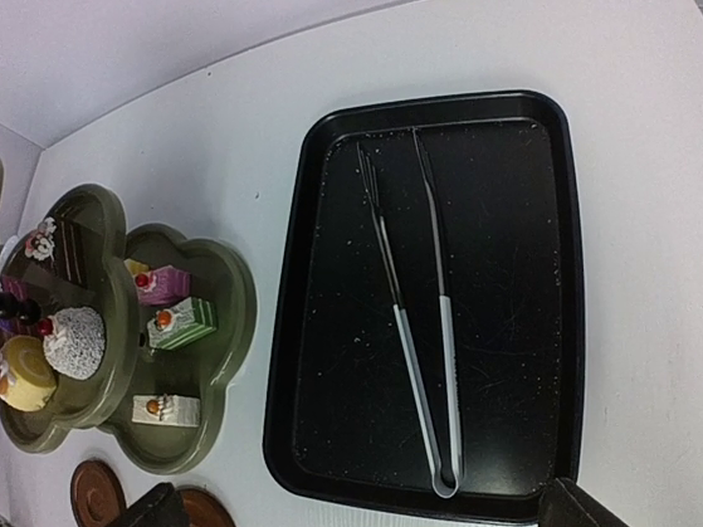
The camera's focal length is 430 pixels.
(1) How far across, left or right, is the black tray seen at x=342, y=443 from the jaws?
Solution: Should be 0.6 in to the left.
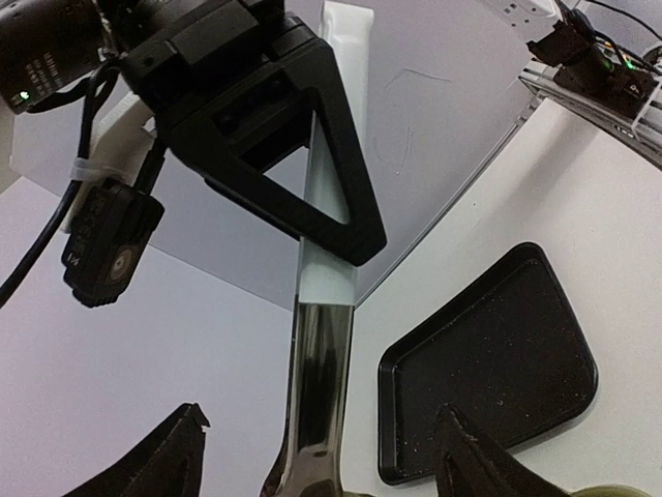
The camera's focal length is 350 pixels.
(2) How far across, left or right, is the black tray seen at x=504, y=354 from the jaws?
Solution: Should be 8.9 in to the right.
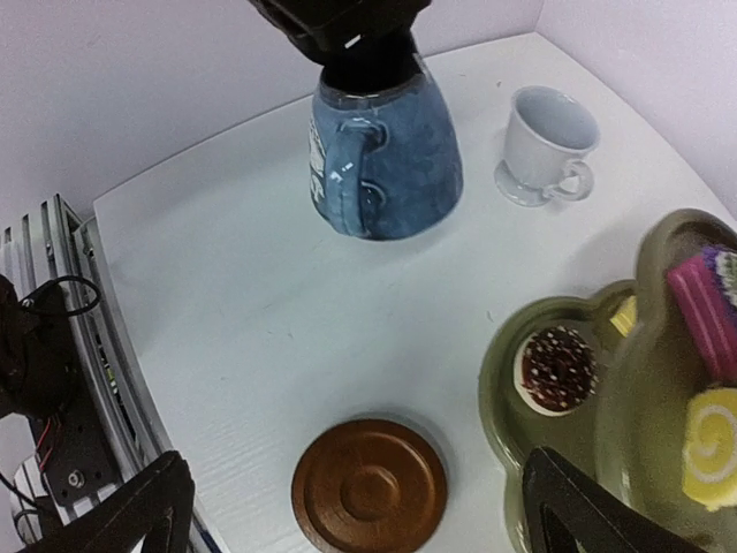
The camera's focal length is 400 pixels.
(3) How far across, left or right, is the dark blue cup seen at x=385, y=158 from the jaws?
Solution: Should be 0.5 in to the right.
